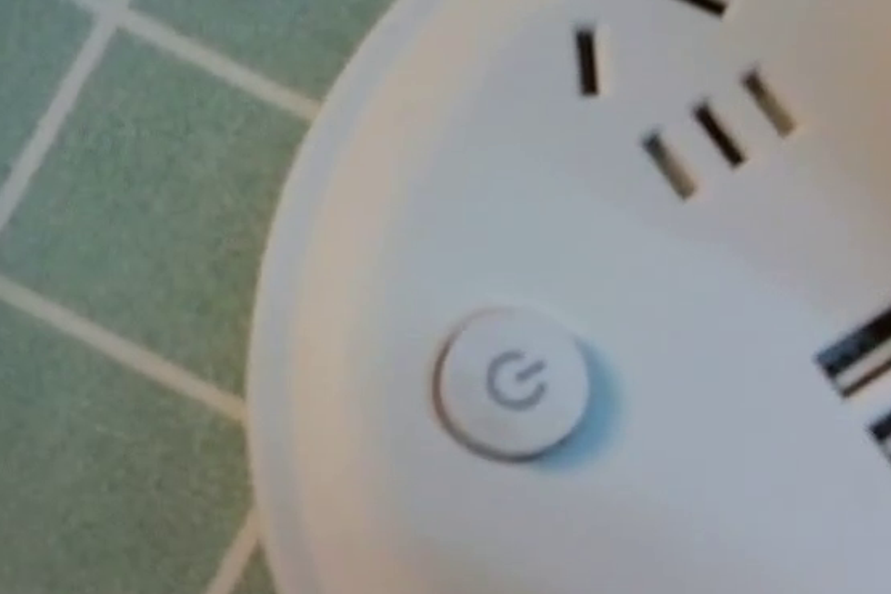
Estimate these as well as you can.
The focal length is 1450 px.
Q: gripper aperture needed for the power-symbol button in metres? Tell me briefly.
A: Around 0.015 m, I'd say.
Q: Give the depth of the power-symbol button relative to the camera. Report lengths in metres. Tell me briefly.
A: Close to 0.142 m.
